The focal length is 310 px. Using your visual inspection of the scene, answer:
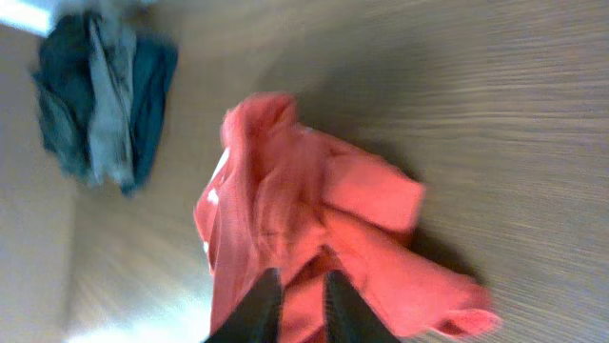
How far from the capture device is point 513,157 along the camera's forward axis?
0.19 metres

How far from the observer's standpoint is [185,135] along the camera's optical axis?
46.4 cm

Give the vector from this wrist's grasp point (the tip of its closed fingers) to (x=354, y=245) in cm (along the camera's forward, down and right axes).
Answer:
(11.9, 1.7, 3.7)

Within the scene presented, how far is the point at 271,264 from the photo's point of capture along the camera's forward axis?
207mm

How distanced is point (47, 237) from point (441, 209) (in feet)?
3.09

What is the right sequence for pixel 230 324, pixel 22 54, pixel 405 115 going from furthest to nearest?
pixel 22 54
pixel 405 115
pixel 230 324

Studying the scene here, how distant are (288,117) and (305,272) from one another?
4.60 inches

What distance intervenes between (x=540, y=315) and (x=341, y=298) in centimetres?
17.8

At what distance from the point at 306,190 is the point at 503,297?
14.3cm

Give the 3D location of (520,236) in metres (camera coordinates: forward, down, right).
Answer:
(0.187, 0.040, 0.134)

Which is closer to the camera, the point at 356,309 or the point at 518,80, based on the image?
the point at 356,309

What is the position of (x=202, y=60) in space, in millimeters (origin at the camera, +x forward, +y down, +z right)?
(448, -160, -145)

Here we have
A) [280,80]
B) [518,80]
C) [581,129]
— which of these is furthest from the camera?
[280,80]

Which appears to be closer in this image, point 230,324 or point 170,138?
point 230,324

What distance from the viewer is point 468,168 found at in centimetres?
20.9

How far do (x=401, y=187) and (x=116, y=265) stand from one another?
1.994ft

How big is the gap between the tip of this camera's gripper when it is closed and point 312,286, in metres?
0.13

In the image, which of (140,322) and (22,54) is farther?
(22,54)

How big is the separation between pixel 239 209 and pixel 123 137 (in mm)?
382

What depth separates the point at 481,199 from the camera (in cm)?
20.3

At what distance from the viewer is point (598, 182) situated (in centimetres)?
16.7

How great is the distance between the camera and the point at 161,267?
19.10 inches

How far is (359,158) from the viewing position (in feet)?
0.78

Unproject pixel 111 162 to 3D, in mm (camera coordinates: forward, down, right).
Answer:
(483, -13, -299)

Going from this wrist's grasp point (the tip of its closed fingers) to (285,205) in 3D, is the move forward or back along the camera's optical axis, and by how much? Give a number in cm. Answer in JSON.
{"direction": "forward", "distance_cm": 11.7}

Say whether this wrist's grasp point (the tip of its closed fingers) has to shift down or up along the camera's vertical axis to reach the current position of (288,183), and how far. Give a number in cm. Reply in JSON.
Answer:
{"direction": "up", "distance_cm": 2.6}

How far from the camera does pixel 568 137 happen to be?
0.578ft
